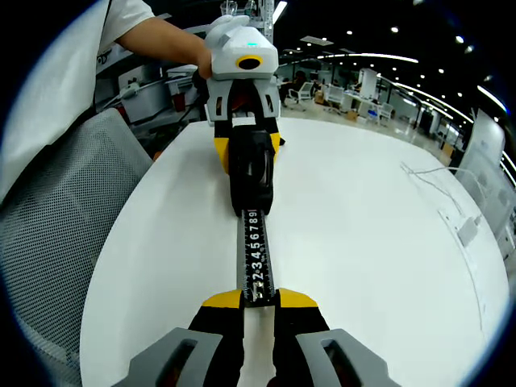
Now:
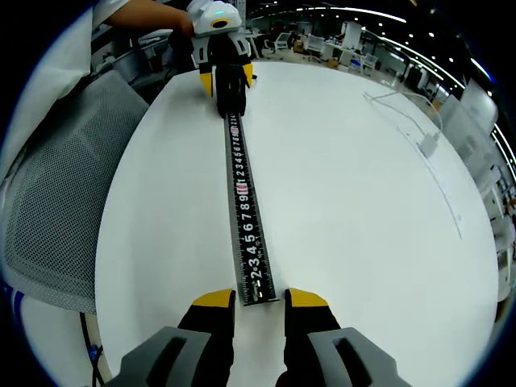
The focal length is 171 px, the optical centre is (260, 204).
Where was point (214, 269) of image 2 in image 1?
out of view
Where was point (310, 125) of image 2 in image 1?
[352, 239]
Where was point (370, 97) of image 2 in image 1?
[409, 170]
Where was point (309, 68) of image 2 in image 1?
[340, 130]
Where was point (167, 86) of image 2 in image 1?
[177, 138]
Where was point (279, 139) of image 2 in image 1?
[310, 273]
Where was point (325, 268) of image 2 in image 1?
out of view
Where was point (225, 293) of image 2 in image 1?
on the gripper
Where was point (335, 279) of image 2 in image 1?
out of view
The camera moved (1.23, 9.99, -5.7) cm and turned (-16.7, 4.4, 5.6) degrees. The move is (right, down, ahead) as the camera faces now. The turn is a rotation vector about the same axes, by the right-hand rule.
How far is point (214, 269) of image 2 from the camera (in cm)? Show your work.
Same point in image 1: out of view, so can't triangulate
Estimated depth ≈ 13.6 cm
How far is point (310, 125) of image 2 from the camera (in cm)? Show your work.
Same point in image 1: (352, 239)
Lens distortion: too large to triangulate
Estimated depth ≈ 23.3 cm
